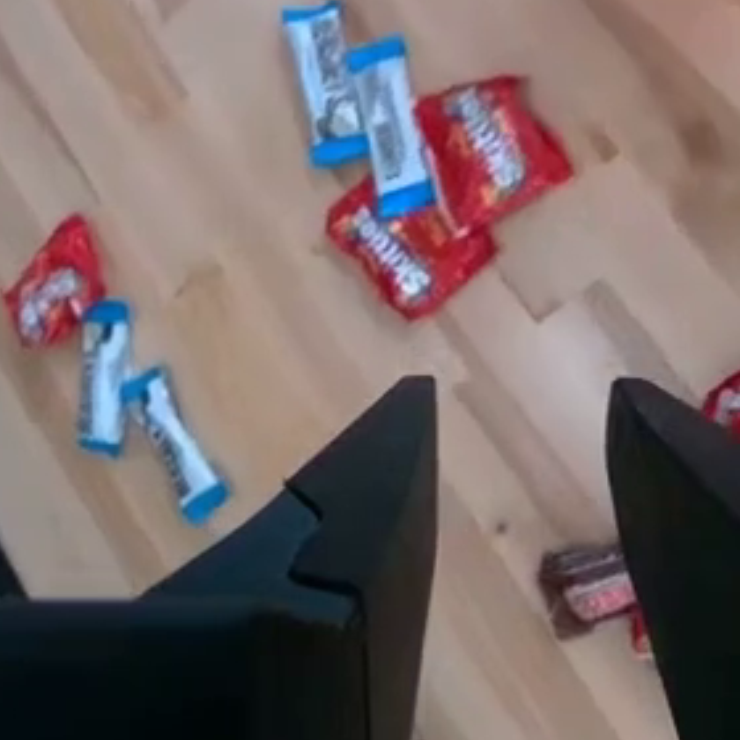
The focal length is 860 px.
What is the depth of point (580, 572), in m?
0.417
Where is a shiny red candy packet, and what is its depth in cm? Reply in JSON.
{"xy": [54, 294], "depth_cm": 51.5}
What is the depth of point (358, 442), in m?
0.086
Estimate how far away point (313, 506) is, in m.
0.072
